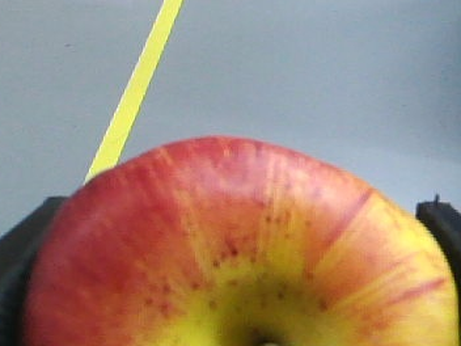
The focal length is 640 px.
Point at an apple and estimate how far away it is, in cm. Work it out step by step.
Location: (221, 278)
Edge pixels: (30, 278), (452, 278)
Span in the image = 452 - 30 = 422 px
Real span ≈ 6.2 cm
Distance = focal length * real span / span in the image = 640 * 6.2 / 422 = 9.4 cm
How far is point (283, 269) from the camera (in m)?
0.093
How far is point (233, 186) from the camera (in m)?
0.096
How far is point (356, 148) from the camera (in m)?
1.540
